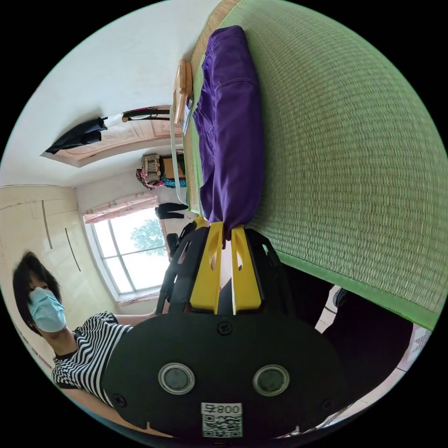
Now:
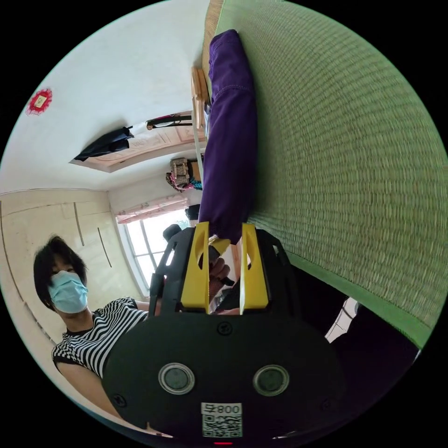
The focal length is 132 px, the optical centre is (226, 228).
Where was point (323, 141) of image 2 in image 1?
moved
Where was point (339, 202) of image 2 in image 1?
moved
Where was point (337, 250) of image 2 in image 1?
moved
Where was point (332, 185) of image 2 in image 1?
moved
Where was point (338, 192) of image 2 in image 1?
moved
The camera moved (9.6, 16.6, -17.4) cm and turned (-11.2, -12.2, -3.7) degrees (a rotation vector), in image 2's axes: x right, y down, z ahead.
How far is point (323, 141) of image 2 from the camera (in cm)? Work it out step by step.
In image 1: it moved, so can't triangulate
Depth ≈ 10.3 cm
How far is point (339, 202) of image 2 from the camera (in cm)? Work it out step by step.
In image 1: it moved, so can't triangulate
Depth ≈ 10.4 cm
